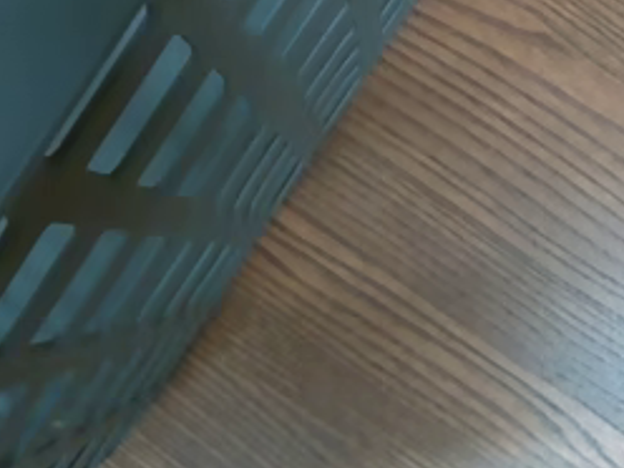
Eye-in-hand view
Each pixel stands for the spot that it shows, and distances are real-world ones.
d(point (524, 451), point (602, 197)) ... 0.112 m
point (602, 197) z-depth ... 0.329 m
point (524, 451) range from camera ... 0.327 m
point (517, 94) z distance from camera ... 0.339 m
measured depth of point (612, 162) ... 0.330 m
